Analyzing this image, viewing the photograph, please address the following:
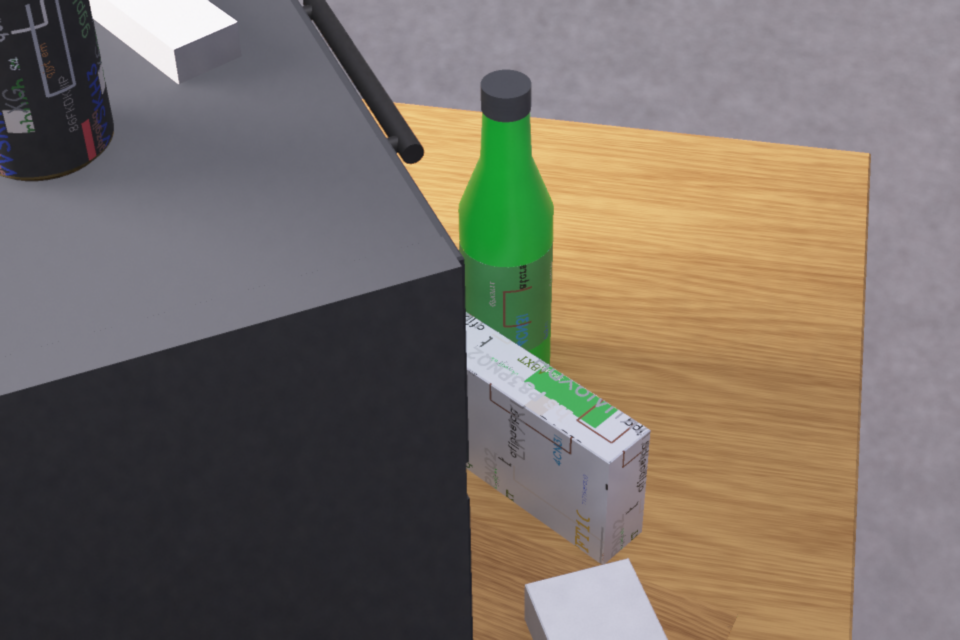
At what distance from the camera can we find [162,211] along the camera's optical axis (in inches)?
23.13

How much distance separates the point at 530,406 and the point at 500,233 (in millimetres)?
113

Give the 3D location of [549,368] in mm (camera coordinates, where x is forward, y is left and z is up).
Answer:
(985, -42, -29)

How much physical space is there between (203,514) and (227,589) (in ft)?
0.147

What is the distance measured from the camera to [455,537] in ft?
2.151

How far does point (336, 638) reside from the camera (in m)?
0.666

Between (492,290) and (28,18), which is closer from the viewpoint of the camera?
(28,18)

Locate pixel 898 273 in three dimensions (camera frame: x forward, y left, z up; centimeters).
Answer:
(220.3, -56.2, 6.2)

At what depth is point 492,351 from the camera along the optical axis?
996mm

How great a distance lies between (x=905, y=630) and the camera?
1768mm

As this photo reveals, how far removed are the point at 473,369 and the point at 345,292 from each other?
435mm

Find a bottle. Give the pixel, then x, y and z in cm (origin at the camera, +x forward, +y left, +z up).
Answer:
(508, 221), at (100.0, -1.7, 6.0)

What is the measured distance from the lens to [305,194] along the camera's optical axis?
0.594m

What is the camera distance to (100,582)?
591mm

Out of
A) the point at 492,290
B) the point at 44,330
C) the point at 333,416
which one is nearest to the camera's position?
the point at 44,330

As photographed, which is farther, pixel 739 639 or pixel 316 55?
pixel 739 639

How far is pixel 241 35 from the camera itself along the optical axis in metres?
0.673

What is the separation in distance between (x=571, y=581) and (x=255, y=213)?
421mm
